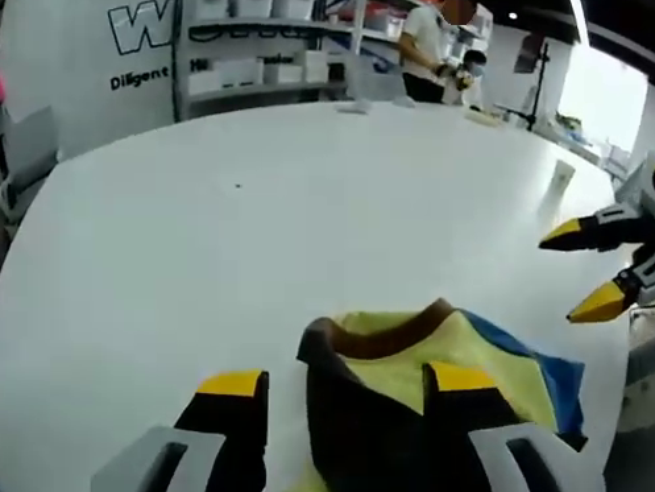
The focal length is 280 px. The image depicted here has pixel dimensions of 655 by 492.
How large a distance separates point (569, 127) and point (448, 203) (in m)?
3.867

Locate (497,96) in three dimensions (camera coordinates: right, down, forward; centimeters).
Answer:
(318.2, -285.1, 405.1)

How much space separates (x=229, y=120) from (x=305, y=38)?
2.395 metres

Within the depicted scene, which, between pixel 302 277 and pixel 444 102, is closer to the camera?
pixel 302 277

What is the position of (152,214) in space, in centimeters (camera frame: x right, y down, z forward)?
(-25.9, -4.5, 35.2)

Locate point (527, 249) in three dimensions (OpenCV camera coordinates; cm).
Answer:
(29.7, 0.7, 34.0)

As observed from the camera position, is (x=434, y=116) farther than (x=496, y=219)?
Yes

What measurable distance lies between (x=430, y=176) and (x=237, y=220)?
1.213ft

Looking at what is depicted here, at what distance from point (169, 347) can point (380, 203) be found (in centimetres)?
33.2

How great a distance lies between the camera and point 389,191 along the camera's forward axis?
439 mm

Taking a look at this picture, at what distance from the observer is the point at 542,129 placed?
2.303 m

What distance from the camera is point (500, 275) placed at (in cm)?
29.5

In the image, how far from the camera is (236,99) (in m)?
2.223

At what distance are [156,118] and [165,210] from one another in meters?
2.259

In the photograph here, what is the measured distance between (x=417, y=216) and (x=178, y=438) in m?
0.383

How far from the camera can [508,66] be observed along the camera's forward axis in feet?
12.050

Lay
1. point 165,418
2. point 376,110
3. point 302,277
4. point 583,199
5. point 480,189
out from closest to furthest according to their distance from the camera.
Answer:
point 165,418 < point 302,277 < point 480,189 < point 583,199 < point 376,110

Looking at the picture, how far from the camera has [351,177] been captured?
18.65 inches

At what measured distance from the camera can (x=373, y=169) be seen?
0.511m

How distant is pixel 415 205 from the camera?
0.411 metres

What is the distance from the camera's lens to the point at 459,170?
558 mm

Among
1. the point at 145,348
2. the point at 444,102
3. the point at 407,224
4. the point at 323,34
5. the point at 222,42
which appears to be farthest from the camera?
the point at 323,34

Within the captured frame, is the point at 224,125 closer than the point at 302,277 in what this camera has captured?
No
